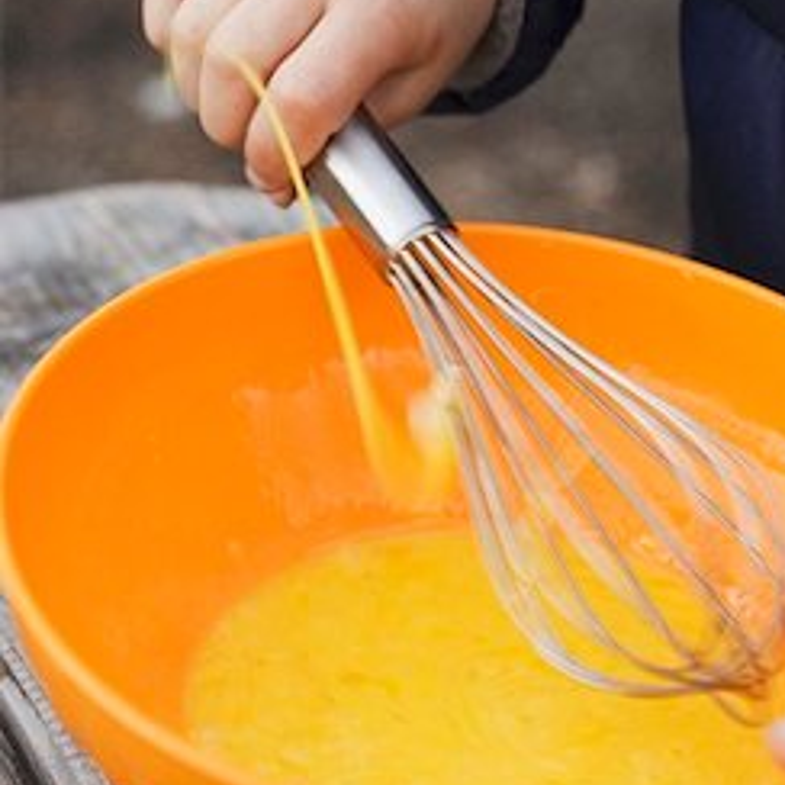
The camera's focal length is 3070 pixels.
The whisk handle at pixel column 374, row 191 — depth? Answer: About 70.3 cm.
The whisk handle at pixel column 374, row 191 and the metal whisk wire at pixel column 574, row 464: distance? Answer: About 9.8 cm.
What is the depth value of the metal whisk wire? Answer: About 76.1 cm.
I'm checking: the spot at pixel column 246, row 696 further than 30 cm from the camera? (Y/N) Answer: Y.
